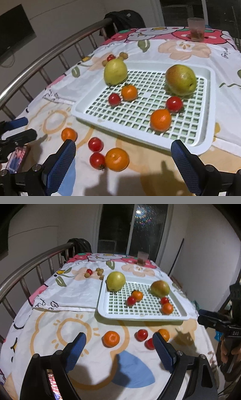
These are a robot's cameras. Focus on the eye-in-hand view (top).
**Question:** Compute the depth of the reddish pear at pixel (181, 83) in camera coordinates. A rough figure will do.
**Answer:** 24 cm

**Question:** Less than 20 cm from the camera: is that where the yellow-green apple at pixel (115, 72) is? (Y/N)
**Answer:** N

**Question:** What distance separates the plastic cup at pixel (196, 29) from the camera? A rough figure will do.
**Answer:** 46 cm

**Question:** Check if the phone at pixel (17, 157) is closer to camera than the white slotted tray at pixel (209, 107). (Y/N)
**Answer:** N

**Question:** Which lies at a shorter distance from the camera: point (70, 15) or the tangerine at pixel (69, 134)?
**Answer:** the tangerine at pixel (69, 134)

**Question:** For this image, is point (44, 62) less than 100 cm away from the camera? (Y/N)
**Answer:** Y

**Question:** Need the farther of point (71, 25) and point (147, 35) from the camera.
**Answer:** point (71, 25)

